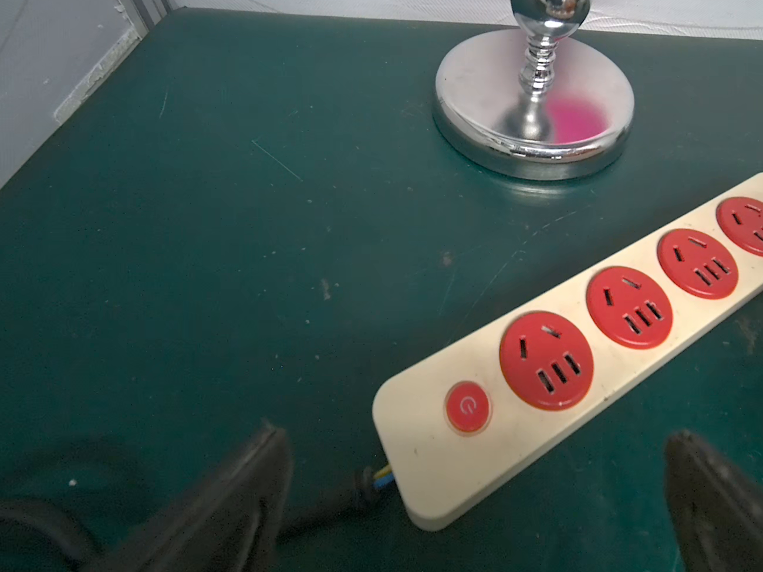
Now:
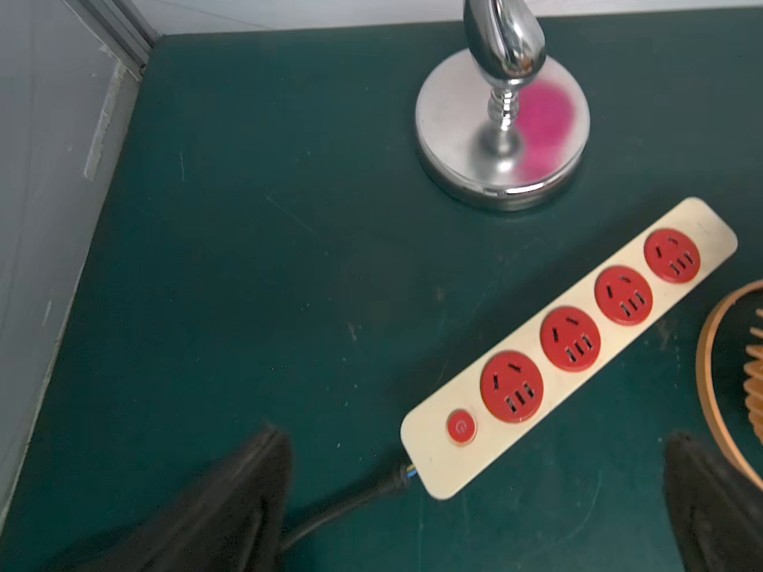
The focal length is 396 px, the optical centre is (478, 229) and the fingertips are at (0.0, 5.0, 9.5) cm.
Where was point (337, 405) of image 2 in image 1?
[286, 381]
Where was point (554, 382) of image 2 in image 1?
[609, 359]
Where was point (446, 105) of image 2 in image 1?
[473, 69]
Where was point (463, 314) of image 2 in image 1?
[476, 283]
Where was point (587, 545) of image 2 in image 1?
out of view
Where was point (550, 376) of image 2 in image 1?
[602, 350]
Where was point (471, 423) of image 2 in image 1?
[483, 402]
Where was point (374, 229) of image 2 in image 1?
[373, 183]
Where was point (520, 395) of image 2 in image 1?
[559, 369]
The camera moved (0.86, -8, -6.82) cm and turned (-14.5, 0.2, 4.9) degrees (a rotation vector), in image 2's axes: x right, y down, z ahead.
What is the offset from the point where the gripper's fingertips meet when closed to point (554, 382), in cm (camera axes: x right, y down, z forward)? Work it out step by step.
Match in image 1: (609, 359)
Lens distortion: small
With the camera's turn undone = (609, 359) rotated by (14.5, -0.2, -4.9) degrees = (608, 244)
Disparity in y = 244 - 382 = -138 px
Pixels from centre = 244 - 229 = 15 px
Depth = (focal length * move down - pixels from centre * move ahead) / disparity = (396 * (-8) - 15 * (-6.82)) / (-138) = (-3168 - (-102.3)) / (-138) = -3065.7 / (-138) = 22.2 cm
Right of the camera ≈ 4.3 cm
Down from the camera ≈ 8.1 cm
From the fingertips = (right, down, depth) - fingertips = (4.3, 8.1, 22.2) - (0.0, 5.0, 9.5) = (4.3, 3.1, 12.7) cm
Would closing now pinch that exact spot? no
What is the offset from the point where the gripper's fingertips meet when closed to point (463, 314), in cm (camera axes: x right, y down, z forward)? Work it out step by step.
Match in image 1: (476, 283)
Lens distortion: small
With the camera's turn undone = (476, 283) rotated by (14.5, -0.2, -4.9) degrees = (475, 182)
Disparity in y = 182 - 314 = -132 px
Pixels from centre = 182 - 229 = -47 px
Depth = (focal length * move down - pixels from centre * move ahead) / disparity = (396 * (-8) - (-47) * (-6.82)) / (-132) = (-3168 - 320.54) / (-132) = -3488.54 / (-132) = 26.4 cm
Right of the camera ≈ -1.0 cm
Down from the camera ≈ 5.3 cm
From the fingertips = (right, down, depth) - fingertips = (-1.0, 5.3, 26.4) - (0.0, 5.0, 9.5) = (-1.0, 0.3, 16.9) cm
Would closing now pinch that exact spot? no
